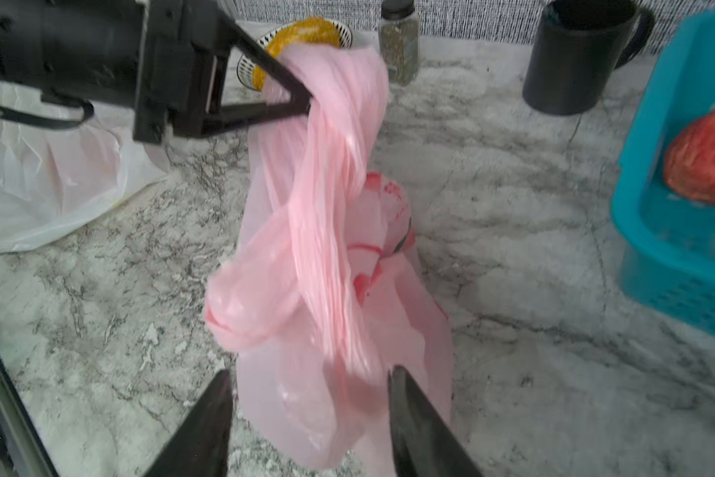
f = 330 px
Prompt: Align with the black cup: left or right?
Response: right

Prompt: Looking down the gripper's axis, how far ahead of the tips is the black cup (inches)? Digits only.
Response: 11.8

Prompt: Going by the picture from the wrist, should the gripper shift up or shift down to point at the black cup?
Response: up

